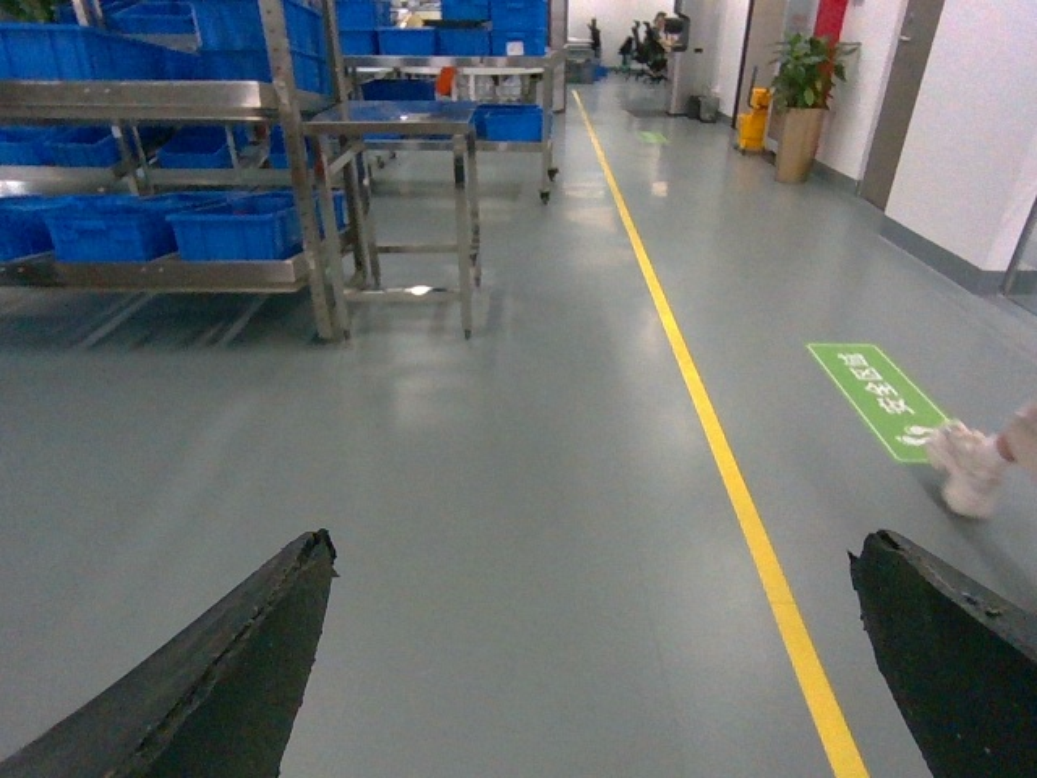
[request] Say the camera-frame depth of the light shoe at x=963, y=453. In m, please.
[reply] approx. 1.591 m
